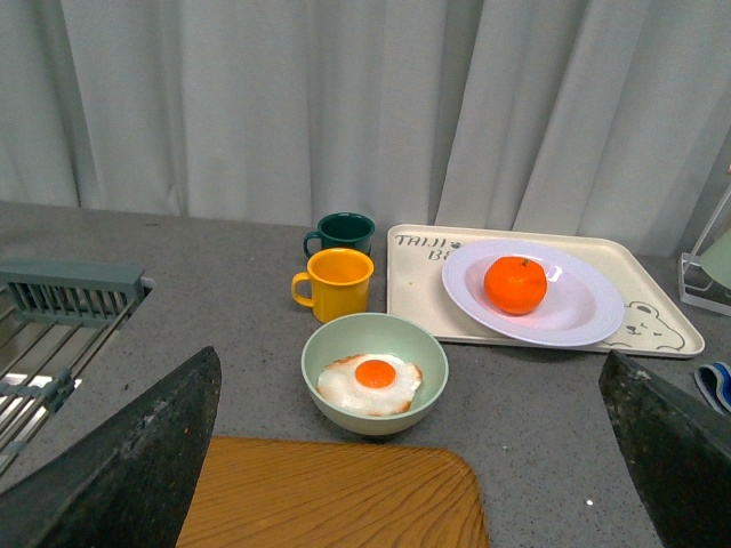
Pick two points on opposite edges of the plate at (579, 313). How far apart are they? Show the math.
Physical size: about 22.3 cm
Edges: (444, 263), (620, 321)
Size in pixels = sqrt((620 - 444)^2 + (321 - 263)^2) = 185 px
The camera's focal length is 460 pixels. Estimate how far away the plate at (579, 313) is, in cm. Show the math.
Distance from the camera = focal length * physical size / size in pixels = 460 * 22.3 / 185 = 55.4 cm
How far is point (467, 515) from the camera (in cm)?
34.3
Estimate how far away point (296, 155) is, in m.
0.69
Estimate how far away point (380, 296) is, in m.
0.60
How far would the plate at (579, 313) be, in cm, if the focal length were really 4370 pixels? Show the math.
Distance from the camera = focal length * physical size / size in pixels = 4370 * 22.3 / 185 = 526.8 cm
